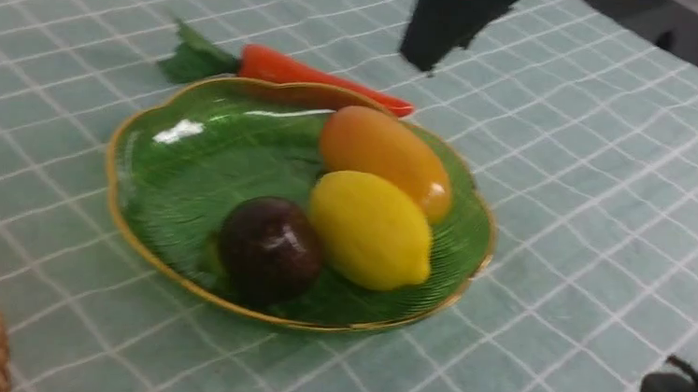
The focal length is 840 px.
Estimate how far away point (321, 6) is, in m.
0.82
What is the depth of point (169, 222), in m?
0.53
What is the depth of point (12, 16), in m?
0.68
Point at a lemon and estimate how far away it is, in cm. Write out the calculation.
Pixel: (365, 217)
Opposite edges: (317, 231), (431, 231)
Apparent span = 431 − 317 = 114 px
Actual span ≈ 7.0 cm
Distance = focal length × actual span / apparent span = 840 × 7.0 / 114 = 51.6 cm
